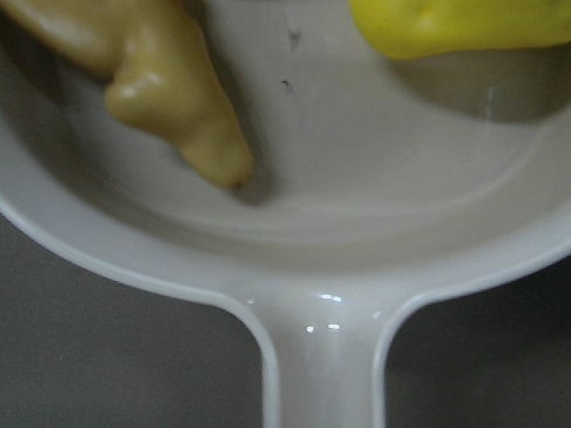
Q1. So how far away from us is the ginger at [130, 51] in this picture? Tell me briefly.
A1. The scene depth at the ginger at [130, 51] is 0.162 meters.

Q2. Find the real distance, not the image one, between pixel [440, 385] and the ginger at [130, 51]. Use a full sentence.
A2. Going straight from pixel [440, 385] to the ginger at [130, 51] covers 0.157 meters.

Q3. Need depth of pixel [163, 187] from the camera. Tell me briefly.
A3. The distance between the lens and pixel [163, 187] is 0.185 meters.

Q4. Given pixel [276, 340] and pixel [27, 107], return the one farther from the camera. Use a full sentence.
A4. Out of pixel [276, 340] and pixel [27, 107], the one further from the camera is pixel [27, 107].

